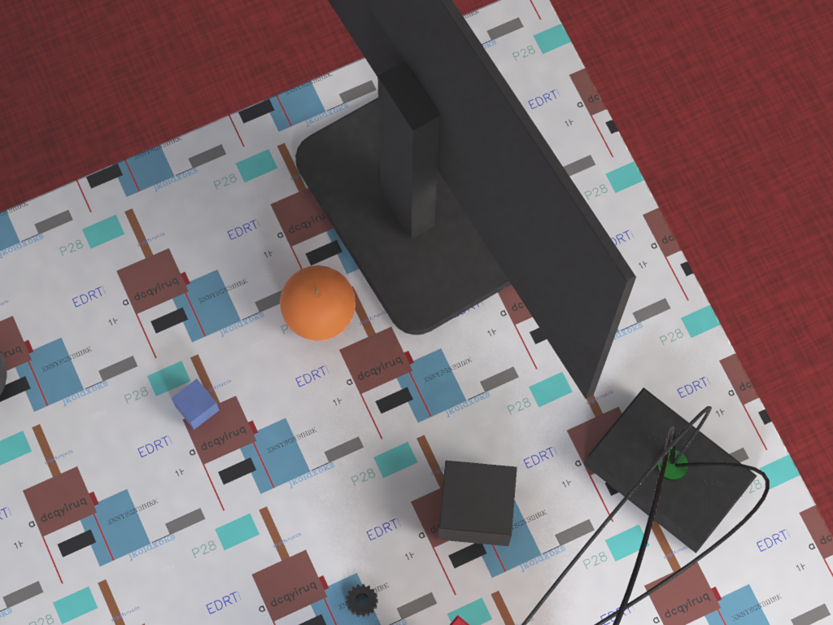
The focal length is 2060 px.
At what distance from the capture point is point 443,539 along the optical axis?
1825mm

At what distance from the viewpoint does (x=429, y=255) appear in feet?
6.211

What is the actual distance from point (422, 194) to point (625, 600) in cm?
45.5

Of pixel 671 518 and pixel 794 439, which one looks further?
pixel 794 439

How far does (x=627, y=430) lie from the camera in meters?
1.821

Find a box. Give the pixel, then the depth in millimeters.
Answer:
[477, 503], 1782 millimeters

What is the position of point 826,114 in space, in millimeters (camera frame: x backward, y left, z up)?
(-2699, -537, 259)

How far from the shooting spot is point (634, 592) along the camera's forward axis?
1.816 metres

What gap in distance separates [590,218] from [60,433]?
0.646 metres

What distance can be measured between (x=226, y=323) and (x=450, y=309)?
0.205 meters

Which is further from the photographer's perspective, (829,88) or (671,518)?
(829,88)

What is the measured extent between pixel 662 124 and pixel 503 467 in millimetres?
1010

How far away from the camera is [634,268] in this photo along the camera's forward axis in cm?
190.1

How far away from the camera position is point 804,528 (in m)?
1.833

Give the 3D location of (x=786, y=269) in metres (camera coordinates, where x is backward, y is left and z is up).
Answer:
(-2.637, -0.473, 0.055)

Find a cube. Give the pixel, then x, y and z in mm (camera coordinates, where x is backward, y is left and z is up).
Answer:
[195, 404], at (-1832, 196, -81)

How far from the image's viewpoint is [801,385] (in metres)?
2.594

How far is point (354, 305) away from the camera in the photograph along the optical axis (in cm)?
185.0

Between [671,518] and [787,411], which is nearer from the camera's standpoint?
[671,518]
